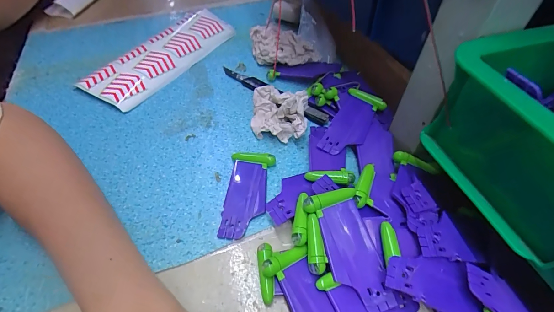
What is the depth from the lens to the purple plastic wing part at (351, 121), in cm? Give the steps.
Edges: (370, 94), (331, 154)
Real size across the view ≈ 7.5 cm
Size in the image = √((370 − 331)² + (154 − 94)²) = 72 px
Focal length ≈ 300 px
Distance = focal length × real size ÷ size in the image = 300 × 7.5 ÷ 72 = 31.2 cm
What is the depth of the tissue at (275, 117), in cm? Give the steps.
Edges: (250, 121), (307, 120)
Real size across the view ≈ 6.1 cm
Size in the image = √((307 − 250)² + (121 − 120)²) = 57 px
Distance = focal length × real size ÷ size in the image = 300 × 6.1 ÷ 57 = 32.1 cm
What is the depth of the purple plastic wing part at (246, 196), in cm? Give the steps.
Edges: (254, 152), (239, 239)
Real size across the view ≈ 8.2 cm
Size in the image = √((254 − 239)² + (239 − 152)²) = 88 px
Distance = focal length × real size ÷ size in the image = 300 × 8.2 ÷ 88 = 28.0 cm
